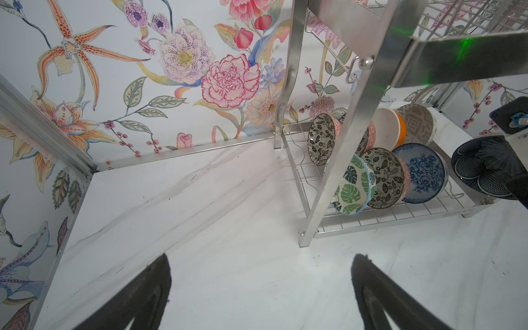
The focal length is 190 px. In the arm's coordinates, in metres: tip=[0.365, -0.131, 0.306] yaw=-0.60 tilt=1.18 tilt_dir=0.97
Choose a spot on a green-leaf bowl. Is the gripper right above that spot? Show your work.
Green-leaf bowl: at (354, 184)
Where the gripper would land: (263, 312)
Error right in the image ≈ 0.183 m
Error up in the image ≈ 0.184 m
Image right, in the arm's axes = (cos(yaw), sin(yaw)) = (cos(-0.60), sin(-0.60)) = (0.825, -0.565)
Image up, in the arm's axes = (-sin(yaw), cos(yaw)) = (0.565, 0.825)
Move = error right · image right + error up · image up = 0.183 · (0.825, -0.565) + 0.184 · (0.565, 0.825) = (0.255, 0.048) m
New position = tip + move = (0.365, -0.131) + (0.255, 0.048) = (0.620, -0.083) m
Distance to move = √(0.255² + 0.048²) = 0.259 m
Lined up (within 0.02 m)? 0.259 ≥ 0.02, so no
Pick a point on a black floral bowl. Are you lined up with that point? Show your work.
Black floral bowl: at (384, 177)
Where the gripper would land: (263, 312)
Error right in the image ≈ 0.238 m
Error up in the image ≈ 0.188 m
Image right, in the arm's axes = (cos(yaw), sin(yaw)) = (cos(-0.60), sin(-0.60)) = (0.825, -0.565)
Image up, in the arm's axes = (-sin(yaw), cos(yaw)) = (0.565, 0.825)
Move = error right · image right + error up · image up = 0.238 · (0.825, -0.565) + 0.188 · (0.565, 0.825) = (0.303, 0.021) m
New position = tip + move = (0.365, -0.131) + (0.303, 0.021) = (0.668, -0.110) m
Distance to move = √(0.303² + 0.021²) = 0.304 m
Lined up (within 0.02 m)? 0.304 ≥ 0.02, so no
